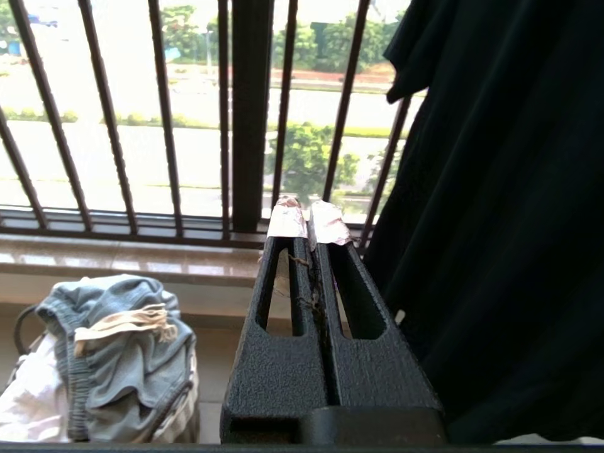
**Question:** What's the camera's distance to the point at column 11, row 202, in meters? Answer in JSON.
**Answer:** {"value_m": 1.232}

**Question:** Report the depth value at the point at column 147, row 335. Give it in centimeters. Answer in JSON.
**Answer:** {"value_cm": 73.9}

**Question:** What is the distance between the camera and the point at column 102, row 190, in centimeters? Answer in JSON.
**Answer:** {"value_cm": 121.6}

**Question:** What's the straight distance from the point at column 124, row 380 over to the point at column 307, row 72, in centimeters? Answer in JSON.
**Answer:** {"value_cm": 75.7}

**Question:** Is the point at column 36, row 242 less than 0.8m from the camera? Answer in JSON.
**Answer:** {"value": false}

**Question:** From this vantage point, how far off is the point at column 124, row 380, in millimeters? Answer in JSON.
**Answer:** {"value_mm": 694}

